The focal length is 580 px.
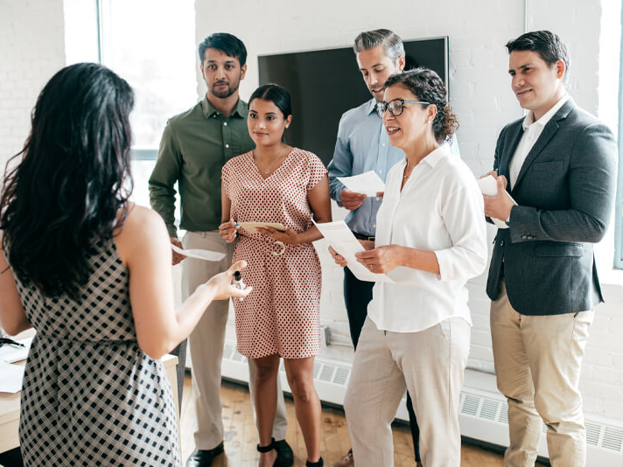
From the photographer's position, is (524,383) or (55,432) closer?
(55,432)

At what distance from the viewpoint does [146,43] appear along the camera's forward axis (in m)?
4.92

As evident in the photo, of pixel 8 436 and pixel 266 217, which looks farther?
pixel 266 217

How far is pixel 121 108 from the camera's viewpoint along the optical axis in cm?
129

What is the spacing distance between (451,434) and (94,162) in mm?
1375

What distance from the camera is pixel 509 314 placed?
2232mm

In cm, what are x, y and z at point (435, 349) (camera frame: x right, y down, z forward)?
(39, 36, 184)

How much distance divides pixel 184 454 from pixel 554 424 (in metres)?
1.85

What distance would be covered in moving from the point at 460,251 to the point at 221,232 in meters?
1.14

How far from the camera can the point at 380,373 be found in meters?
1.96

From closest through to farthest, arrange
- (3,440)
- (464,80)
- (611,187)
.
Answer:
1. (3,440)
2. (611,187)
3. (464,80)

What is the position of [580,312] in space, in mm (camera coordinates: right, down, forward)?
(956, 282, 2100)

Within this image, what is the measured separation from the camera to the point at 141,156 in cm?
498

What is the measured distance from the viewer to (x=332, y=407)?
3.53 metres

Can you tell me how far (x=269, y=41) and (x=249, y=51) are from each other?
172 mm

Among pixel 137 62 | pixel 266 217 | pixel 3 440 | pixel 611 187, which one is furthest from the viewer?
pixel 137 62

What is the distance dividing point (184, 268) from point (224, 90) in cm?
90

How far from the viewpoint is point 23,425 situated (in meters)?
1.41

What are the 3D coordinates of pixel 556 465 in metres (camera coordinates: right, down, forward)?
(0.90, 0.85, 2.17)

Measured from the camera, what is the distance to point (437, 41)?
3004 millimetres

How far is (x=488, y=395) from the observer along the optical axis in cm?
306

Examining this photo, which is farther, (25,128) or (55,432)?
(25,128)

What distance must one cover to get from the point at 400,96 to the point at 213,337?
5.18 ft
